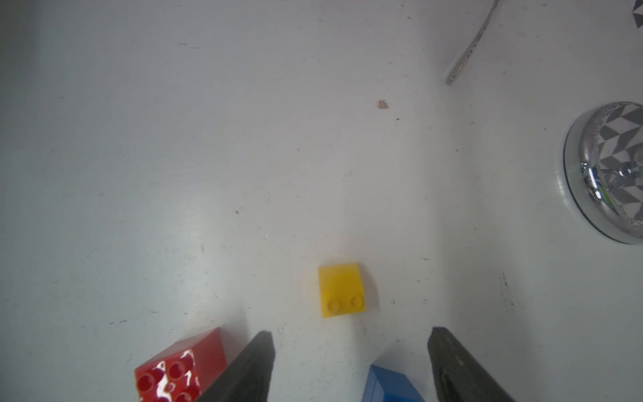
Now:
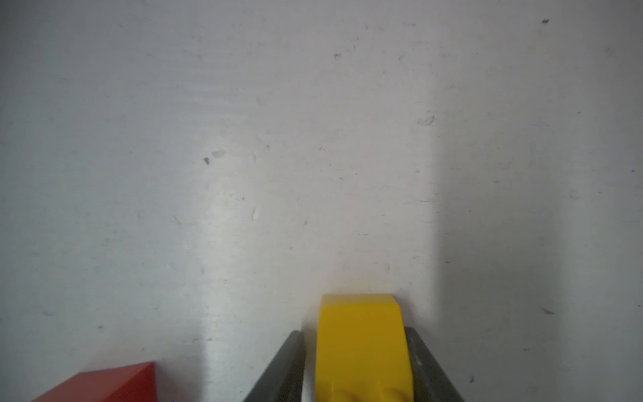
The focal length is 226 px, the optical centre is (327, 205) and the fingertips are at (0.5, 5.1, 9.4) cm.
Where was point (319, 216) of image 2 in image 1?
[301, 231]
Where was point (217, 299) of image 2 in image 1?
[250, 285]
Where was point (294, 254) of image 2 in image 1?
[290, 253]
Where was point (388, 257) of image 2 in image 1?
[339, 245]
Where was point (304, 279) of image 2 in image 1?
[297, 265]
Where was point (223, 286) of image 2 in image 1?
[253, 277]
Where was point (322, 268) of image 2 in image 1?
[306, 258]
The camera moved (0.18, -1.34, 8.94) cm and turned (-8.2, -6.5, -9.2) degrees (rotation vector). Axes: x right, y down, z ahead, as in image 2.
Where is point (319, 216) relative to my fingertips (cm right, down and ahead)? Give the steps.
Same point in image 1: (301, 231)
Lens distortion: small, but non-square pixels can throw off triangulation
Depth: about 9.8 cm
Right of the camera = (x - centre x) * depth / focal length = (319 - 327) * 9.8 / 226 = -0.3 cm
Down from the camera = (y - centre y) * depth / focal length = (216 - 205) * 9.8 / 226 = 0.5 cm
Offset = (right, down, depth) - fingertips = (-0.3, 0.5, 9.8) - (0.5, 5.1, 9.4) = (-0.8, -4.6, 0.4) cm
Would closing now pinch that exact spot? no
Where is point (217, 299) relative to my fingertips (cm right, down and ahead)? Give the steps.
Same point in image 1: (250, 285)
Lens distortion: small
Corrected for the turn = (250, 285) rotated by (8.2, 6.5, 9.2) degrees = (271, 238)
Parallax in y = 238 - 299 = -61 px
Pixels from centre = 238 - 205 = 33 px
Depth = (focal length * move down - pixels from centre * move ahead) / parallax = (226 * (-1.34) - 33 * 8.94) / (-61) = (-302.84 - 295.02) / (-61) = -597.86 / (-61) = 9.8 cm
Right of the camera: about -4.8 cm
Down from the camera: about 3.8 cm
Offset = (right, down, depth) - fingertips = (-4.8, 3.8, 9.8) - (0.5, 5.1, 9.4) = (-5.3, -1.3, 0.4) cm
Would closing now pinch that exact spot? no
